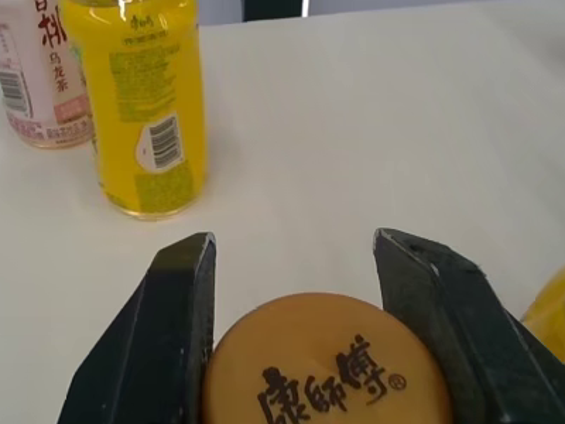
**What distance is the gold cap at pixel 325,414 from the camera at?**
It's about 7 centimetres away.

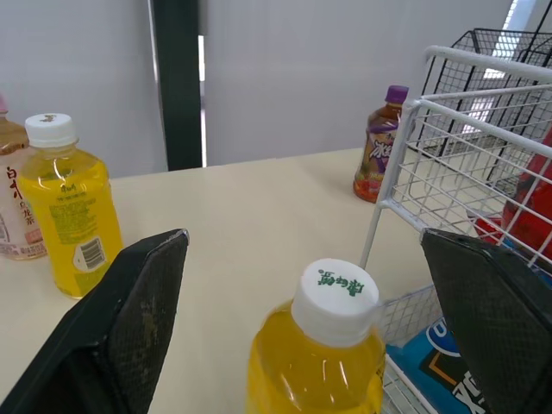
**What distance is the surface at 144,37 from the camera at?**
It's about 55 centimetres away.

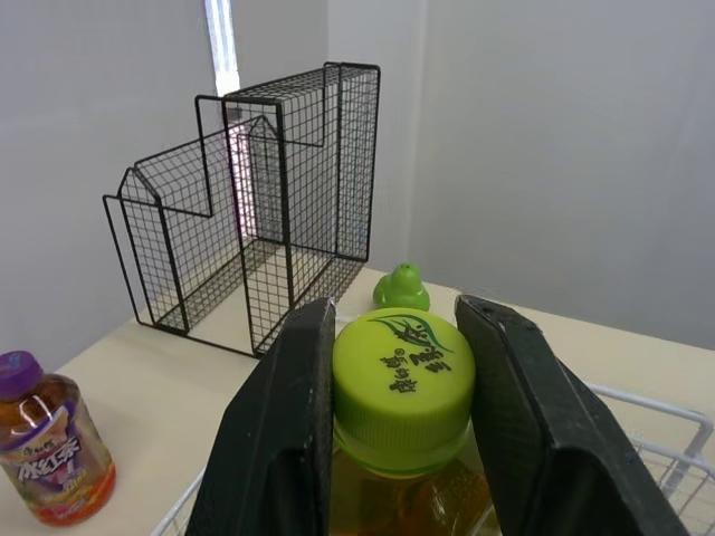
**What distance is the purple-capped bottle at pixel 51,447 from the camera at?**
It's about 31 centimetres away.

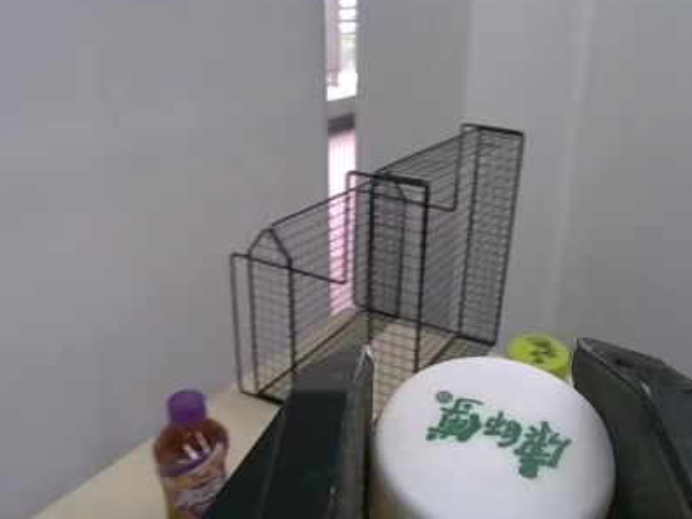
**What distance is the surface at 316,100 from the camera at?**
It's about 107 centimetres away.

